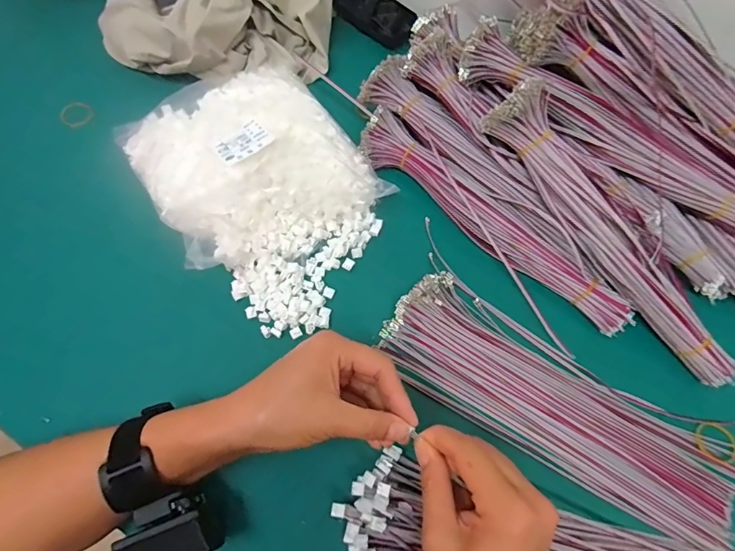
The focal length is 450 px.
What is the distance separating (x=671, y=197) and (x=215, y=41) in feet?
1.52

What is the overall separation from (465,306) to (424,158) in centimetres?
14.5

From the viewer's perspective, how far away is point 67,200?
32.40 inches

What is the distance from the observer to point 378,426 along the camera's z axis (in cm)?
29.3

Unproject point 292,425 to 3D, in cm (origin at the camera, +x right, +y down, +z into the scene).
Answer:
(-4.8, 9.5, 28.5)

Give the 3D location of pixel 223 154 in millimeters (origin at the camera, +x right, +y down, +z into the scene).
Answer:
(-129, -108, 397)

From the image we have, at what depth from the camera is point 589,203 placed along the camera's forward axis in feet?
1.23

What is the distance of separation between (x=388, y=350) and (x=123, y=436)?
0.680 feet

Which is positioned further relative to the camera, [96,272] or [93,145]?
[96,272]

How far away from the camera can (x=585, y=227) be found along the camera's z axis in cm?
37.9

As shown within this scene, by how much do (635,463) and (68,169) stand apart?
3.052ft

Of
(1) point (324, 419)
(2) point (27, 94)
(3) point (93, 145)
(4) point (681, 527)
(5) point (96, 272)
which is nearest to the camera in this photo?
(1) point (324, 419)

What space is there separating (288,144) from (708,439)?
1.432 feet

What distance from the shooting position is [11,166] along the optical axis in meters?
0.71

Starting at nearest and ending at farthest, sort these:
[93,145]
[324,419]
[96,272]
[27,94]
[324,419]
[27,94]
[93,145]
[96,272]

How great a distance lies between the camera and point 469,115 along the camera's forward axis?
1.331 feet

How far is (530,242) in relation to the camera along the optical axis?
40.2 cm

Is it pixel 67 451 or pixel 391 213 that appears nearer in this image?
pixel 67 451

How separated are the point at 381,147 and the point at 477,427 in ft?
0.90

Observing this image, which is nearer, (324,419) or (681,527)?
(324,419)

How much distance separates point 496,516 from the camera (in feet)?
0.80

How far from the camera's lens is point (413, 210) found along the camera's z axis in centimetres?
44.3

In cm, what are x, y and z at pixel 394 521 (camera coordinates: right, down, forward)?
(1.9, 17.5, 32.5)
